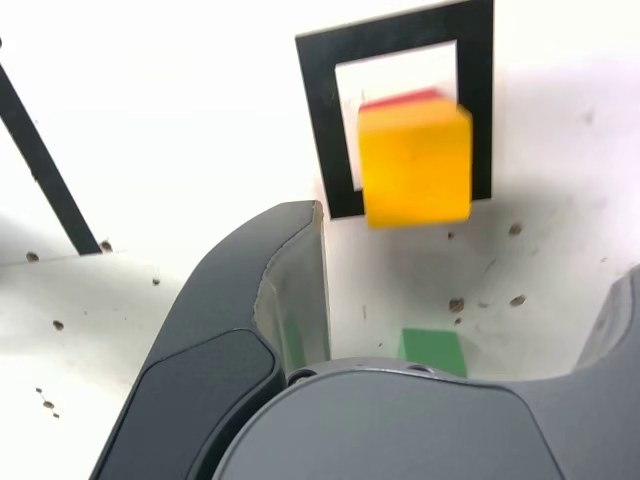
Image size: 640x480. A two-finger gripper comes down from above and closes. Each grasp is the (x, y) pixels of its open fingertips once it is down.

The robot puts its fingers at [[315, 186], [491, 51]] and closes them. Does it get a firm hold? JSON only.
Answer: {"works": true}

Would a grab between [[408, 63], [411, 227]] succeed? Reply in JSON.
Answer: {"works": true}

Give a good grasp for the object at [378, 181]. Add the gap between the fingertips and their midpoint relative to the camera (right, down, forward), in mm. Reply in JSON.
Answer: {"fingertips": [[337, 162], [482, 144]], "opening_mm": 62, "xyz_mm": [40, -38, 170]}

